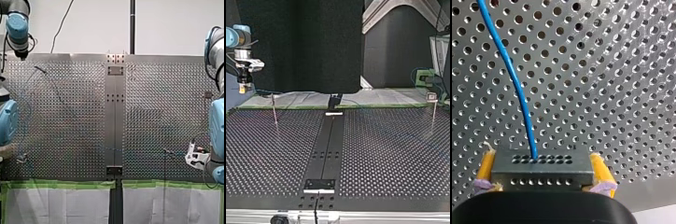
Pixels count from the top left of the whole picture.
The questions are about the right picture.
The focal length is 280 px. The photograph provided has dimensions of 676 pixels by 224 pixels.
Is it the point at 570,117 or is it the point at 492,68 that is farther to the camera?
the point at 570,117

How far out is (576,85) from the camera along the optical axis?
12.89 inches

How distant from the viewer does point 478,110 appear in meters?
0.327

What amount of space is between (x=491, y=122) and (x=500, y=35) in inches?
4.16

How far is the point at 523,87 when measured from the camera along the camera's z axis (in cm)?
31.9

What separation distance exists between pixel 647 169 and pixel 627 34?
0.651 feet

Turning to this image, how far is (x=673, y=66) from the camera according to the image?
0.334m

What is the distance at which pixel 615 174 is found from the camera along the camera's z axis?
40.5 cm

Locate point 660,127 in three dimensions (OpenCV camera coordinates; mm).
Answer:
(126, 20, 382)

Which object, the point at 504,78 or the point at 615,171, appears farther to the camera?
the point at 615,171

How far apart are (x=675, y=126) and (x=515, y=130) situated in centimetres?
20.8

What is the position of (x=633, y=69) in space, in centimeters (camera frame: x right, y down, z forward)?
(7.8, -4.8, 32.9)

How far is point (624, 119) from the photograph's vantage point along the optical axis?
0.362 metres

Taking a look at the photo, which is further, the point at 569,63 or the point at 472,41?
the point at 569,63

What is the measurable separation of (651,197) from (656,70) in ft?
0.678

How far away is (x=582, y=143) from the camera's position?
372 mm

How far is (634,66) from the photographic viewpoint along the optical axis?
0.327 m
